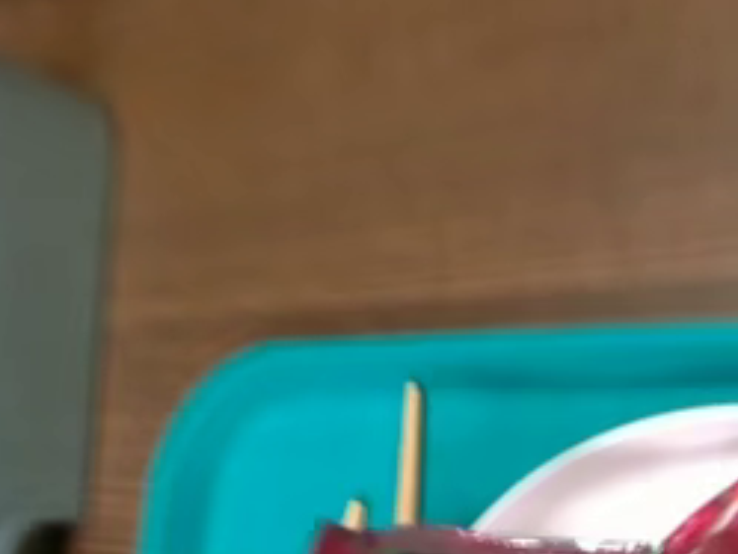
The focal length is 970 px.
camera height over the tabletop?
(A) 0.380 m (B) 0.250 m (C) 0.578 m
(B)
